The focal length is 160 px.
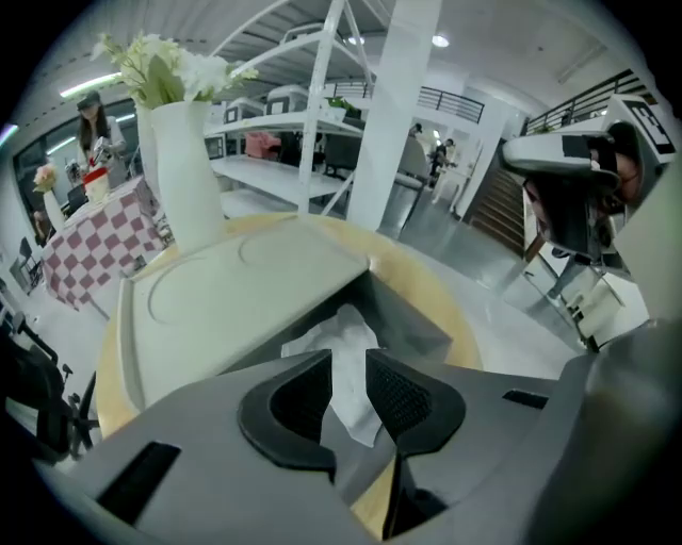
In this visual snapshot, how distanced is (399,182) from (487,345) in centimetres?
145.7

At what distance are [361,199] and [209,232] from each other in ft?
3.556

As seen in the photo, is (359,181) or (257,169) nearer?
(359,181)

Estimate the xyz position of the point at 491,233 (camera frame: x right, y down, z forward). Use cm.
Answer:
(255.0, -64.3, 221.1)

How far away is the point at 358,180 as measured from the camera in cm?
104.9

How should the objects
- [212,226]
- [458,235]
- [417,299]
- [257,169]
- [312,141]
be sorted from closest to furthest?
[212,226] < [417,299] < [312,141] < [257,169] < [458,235]

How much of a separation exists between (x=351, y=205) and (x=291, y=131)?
1.250 meters

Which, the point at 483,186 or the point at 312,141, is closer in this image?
the point at 312,141

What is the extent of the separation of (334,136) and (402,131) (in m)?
0.572

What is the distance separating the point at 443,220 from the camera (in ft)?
6.916

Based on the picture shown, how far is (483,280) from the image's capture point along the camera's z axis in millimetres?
1164

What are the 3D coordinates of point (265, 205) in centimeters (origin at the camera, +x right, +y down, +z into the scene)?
(-92.7, -74.8, 168.3)

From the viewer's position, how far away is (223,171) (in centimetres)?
114.8

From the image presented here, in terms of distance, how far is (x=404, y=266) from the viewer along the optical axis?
33.5 cm

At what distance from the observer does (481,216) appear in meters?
2.226

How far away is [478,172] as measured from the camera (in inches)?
75.92

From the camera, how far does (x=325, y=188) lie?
40.95 inches
